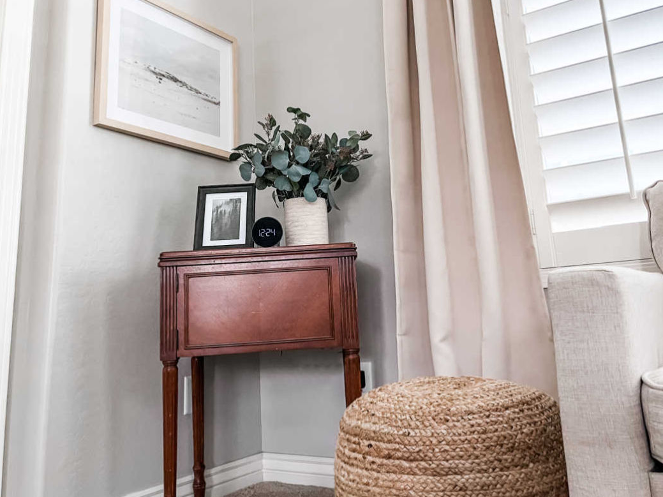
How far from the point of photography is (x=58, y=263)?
1500 mm

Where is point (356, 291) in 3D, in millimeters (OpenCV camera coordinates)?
(68, 118, 1507)

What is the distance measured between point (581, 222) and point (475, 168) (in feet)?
1.16

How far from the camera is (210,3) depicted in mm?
2072

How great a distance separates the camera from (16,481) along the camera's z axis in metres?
1.44

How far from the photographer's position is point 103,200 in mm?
1621

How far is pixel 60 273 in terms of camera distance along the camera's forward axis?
4.92 feet

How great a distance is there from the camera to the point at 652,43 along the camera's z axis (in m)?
1.53

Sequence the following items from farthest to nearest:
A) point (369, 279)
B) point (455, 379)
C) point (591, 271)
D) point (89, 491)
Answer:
point (369, 279) > point (89, 491) > point (455, 379) > point (591, 271)

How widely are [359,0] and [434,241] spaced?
3.31ft

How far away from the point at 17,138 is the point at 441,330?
1.26 m

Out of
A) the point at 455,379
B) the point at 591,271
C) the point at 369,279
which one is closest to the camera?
the point at 591,271

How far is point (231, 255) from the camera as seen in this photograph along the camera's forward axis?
1.51 m

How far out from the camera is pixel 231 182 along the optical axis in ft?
6.77

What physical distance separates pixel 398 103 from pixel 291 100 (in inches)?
22.0

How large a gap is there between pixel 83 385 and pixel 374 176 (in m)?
1.09

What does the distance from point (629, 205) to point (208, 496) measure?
153 cm

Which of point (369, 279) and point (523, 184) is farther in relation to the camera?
point (369, 279)

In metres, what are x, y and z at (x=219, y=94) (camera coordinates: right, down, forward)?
(-0.41, -0.56, 2.04)

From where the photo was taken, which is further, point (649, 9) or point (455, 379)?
point (649, 9)

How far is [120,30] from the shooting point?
172 centimetres

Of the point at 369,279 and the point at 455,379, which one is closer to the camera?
the point at 455,379

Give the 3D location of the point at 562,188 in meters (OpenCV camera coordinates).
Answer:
(0.68, -0.18, 1.62)
